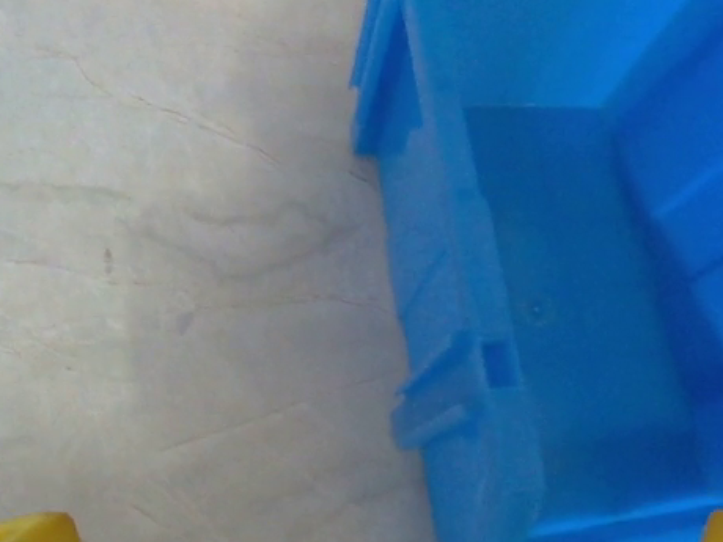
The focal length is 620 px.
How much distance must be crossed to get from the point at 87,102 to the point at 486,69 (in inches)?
7.26

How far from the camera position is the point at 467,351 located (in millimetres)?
155

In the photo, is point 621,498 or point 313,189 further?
point 313,189

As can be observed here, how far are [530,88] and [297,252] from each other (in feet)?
0.48

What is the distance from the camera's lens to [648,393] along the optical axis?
271 mm

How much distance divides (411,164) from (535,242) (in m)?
0.09

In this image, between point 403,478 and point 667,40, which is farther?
point 667,40

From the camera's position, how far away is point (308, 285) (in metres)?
0.27

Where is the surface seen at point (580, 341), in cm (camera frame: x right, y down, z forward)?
(10.0, 3.2, 27.6)

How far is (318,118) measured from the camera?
30.4cm

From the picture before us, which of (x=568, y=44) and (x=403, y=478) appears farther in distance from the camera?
(x=568, y=44)

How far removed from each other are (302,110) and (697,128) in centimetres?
17.8

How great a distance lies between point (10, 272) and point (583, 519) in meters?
0.25

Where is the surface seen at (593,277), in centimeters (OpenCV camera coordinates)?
(11.1, 0.3, 29.0)

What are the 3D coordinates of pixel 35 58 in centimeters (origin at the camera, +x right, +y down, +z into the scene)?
(-14.8, -9.6, 29.0)

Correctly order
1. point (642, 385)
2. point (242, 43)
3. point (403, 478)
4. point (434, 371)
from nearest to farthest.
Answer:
point (434, 371) < point (403, 478) < point (642, 385) < point (242, 43)

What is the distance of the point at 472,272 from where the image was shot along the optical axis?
158 mm

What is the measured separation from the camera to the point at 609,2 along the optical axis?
10.65 inches

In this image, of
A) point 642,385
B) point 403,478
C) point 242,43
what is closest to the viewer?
point 403,478

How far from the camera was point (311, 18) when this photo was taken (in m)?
0.33

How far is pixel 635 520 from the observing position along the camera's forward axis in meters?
0.24

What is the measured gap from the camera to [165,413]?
0.24m

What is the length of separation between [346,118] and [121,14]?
119 mm
